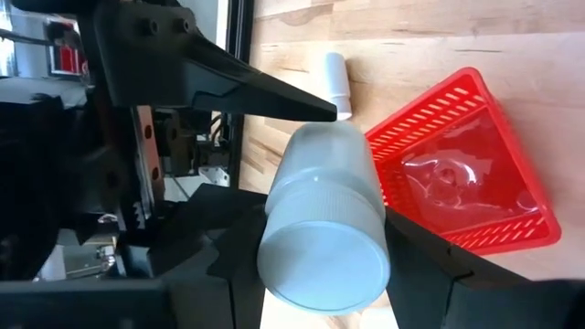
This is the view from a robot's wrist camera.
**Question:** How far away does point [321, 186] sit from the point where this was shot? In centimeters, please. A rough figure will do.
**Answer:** 8 centimeters

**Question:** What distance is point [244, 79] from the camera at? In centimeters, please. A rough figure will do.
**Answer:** 11 centimeters

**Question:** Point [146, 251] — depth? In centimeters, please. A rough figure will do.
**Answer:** 12 centimeters

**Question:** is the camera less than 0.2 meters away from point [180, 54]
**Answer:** yes

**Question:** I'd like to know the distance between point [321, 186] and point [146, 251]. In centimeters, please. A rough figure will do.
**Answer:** 9 centimeters

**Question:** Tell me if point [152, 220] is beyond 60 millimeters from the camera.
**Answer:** yes

